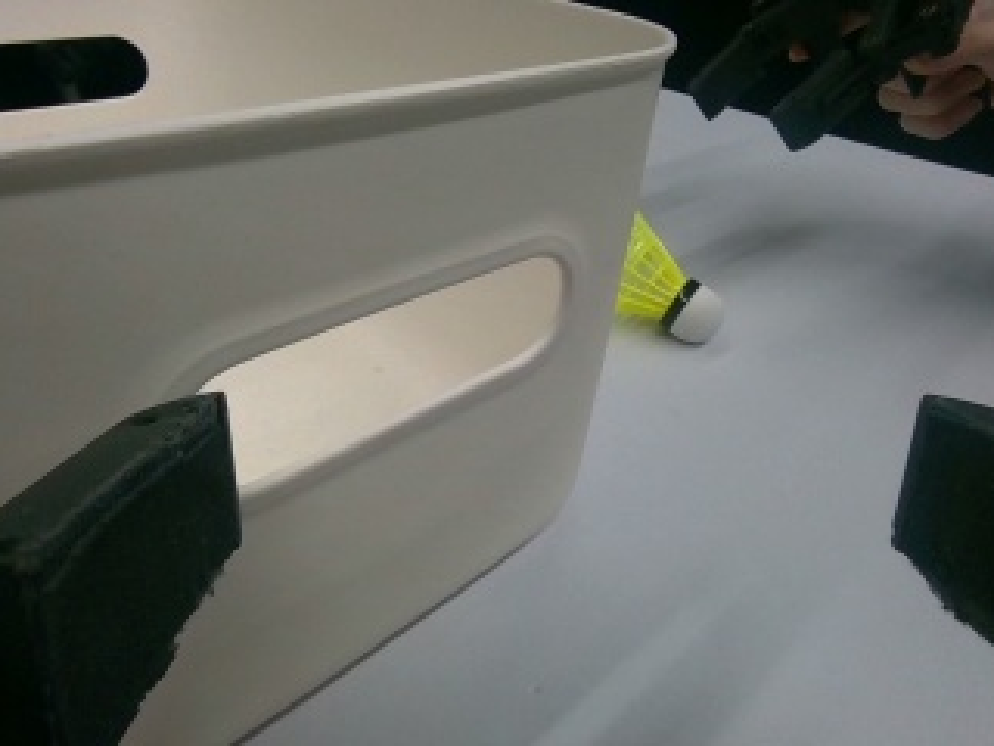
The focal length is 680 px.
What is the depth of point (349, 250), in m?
0.117
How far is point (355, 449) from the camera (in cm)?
13.9
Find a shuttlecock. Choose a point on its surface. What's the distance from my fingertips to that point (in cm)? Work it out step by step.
Where the fingertips would meet: pixel (564, 418), depth: about 11.4 cm
Shuttlecock: pixel (666, 287), depth: about 31.5 cm
Ahead = object depth - fingertip depth = 31.5 - 11.4 = 20.1 cm
Right of the fingertips: about 6.5 cm
Down from the fingertips: about -4.8 cm
Straight-line distance = sqrt(ahead^2 + right^2 + down^2) = sqrt(20.1^2 + 6.5^2 + (-4.8)^2) = 21.7 cm
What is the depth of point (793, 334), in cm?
33.6
